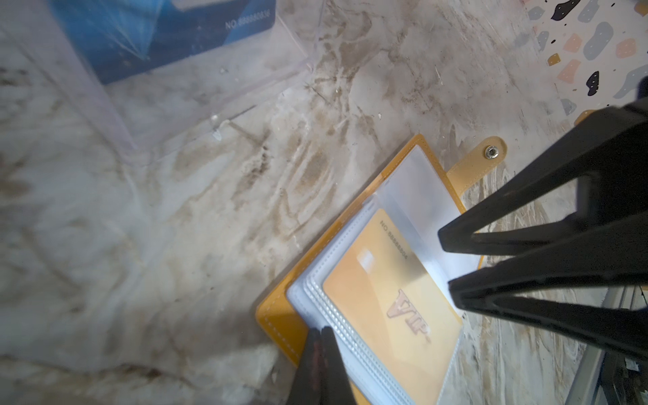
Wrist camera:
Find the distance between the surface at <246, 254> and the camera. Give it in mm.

About 95 mm from the camera.

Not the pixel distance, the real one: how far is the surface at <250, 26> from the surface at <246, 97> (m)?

Best guess: 0.032 m.

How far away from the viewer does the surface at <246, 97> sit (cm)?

I'd say 10.6 cm.

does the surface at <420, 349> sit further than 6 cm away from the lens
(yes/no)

Yes.

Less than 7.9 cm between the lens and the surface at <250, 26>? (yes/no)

No.

